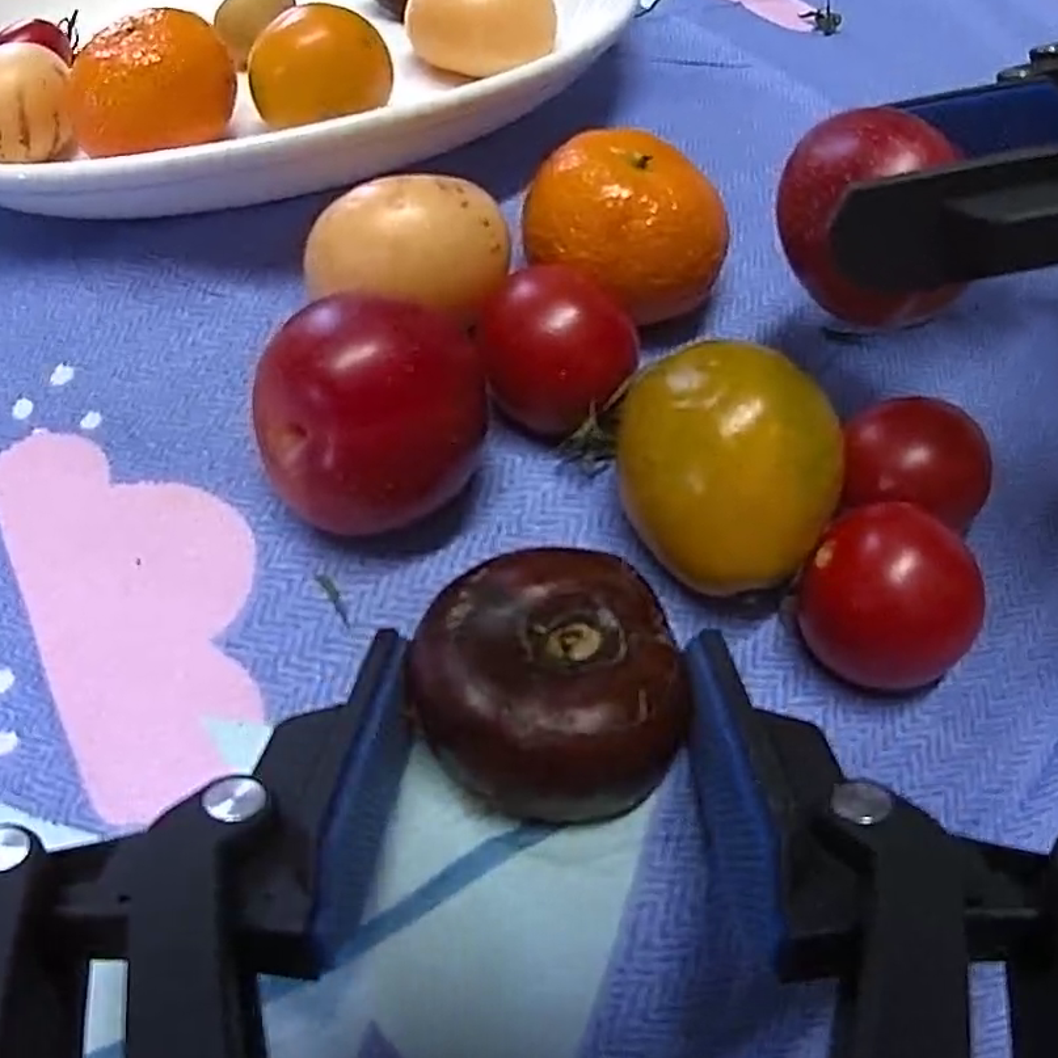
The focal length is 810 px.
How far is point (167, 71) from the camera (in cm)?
16.6
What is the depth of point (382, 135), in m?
0.162
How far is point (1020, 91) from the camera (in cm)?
13.0
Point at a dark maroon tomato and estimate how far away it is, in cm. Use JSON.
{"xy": [549, 681], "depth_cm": 10.3}
